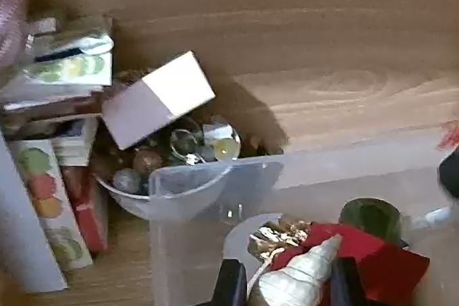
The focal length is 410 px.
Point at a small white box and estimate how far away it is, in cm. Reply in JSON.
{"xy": [158, 100], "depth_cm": 24.9}
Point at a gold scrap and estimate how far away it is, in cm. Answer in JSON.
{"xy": [275, 234], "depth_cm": 21.9}
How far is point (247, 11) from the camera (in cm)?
30.7
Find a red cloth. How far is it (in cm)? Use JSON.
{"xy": [379, 264], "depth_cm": 21.2}
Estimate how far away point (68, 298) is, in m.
0.24
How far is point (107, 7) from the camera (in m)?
0.27
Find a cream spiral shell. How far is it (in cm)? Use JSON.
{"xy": [298, 281], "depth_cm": 11.7}
